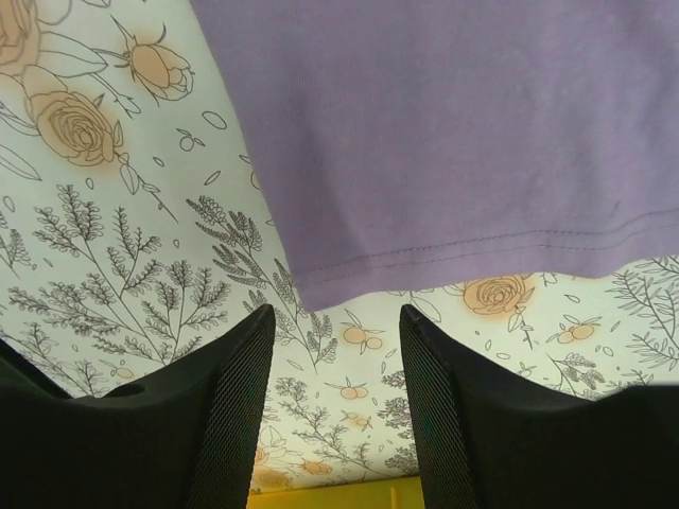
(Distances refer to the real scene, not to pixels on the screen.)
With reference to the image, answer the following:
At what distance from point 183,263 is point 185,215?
0.03 meters

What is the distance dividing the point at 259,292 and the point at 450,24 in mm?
125

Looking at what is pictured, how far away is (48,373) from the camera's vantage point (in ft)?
0.75

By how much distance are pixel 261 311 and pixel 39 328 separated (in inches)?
5.63

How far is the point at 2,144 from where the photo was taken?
14.5 cm

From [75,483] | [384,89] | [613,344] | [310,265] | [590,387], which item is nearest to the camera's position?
[75,483]

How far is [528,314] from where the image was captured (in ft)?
0.62

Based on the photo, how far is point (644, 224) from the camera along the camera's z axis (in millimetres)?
156

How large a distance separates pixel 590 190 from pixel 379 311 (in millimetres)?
96

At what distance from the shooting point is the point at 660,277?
172 mm

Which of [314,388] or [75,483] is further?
[314,388]

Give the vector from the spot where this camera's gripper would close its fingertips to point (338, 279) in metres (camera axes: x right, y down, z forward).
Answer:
(0.001, -0.010, 0.029)

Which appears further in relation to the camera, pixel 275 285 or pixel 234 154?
pixel 275 285

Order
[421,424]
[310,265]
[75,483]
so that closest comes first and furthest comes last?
[75,483], [421,424], [310,265]

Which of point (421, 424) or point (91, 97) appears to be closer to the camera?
point (421, 424)

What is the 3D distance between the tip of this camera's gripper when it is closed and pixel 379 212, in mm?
41

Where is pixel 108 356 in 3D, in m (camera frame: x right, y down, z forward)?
(-0.122, 0.051, 0.218)

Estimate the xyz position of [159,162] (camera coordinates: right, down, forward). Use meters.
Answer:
(-0.064, -0.034, 0.147)

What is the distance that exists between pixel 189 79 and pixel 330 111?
0.04 metres

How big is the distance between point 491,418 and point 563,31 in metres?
0.11

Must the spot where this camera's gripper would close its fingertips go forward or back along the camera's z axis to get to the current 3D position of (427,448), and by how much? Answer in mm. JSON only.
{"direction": "back", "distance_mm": 49}

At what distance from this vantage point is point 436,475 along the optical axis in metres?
0.09

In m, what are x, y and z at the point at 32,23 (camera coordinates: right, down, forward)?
(-0.090, -0.069, 0.121)

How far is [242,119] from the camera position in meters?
0.14

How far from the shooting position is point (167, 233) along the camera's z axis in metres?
0.17

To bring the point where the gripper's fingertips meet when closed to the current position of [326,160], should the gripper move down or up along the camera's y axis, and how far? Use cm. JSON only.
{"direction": "up", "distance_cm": 5.3}

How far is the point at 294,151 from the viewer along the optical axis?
14.3 centimetres
